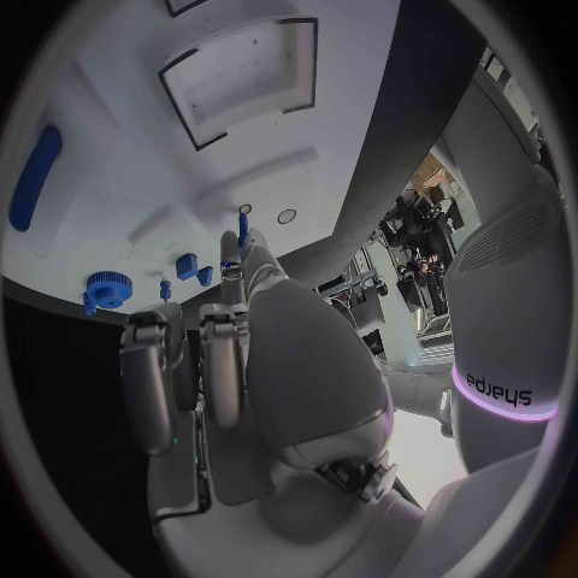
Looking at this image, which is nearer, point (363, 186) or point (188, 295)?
point (363, 186)

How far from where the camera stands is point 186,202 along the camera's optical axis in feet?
0.36

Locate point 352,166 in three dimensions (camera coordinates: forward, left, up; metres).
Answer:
(0.142, -0.071, 0.101)

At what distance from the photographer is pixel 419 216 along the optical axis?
1.92 m

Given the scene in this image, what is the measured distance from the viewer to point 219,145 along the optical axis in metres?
0.09

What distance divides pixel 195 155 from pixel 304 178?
9.0cm

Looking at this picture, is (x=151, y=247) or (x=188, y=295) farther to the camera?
(x=188, y=295)

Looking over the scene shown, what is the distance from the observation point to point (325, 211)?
0.20 metres

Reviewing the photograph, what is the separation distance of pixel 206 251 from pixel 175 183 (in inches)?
3.30

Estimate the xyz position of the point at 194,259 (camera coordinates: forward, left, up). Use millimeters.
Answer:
(163, 100, 26)

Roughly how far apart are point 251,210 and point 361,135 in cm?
11.6

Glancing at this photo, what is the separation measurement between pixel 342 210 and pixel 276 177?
0.471ft

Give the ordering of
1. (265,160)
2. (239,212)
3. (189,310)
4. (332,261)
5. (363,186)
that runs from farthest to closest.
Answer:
(332,261) > (189,310) > (363,186) > (239,212) > (265,160)

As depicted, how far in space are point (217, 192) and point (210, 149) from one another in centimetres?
3.2

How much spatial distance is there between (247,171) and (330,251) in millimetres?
284

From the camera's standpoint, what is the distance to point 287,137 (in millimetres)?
98

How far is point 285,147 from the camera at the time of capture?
10.5 cm

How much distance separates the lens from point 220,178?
108 mm

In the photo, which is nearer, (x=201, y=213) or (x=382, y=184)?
(x=201, y=213)

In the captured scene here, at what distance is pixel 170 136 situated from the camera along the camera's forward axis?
65 mm

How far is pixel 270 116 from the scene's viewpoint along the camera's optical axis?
0.217 ft

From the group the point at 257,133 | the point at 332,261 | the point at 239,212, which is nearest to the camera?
the point at 257,133

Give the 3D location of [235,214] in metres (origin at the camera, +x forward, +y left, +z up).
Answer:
(0.141, 0.045, 0.055)
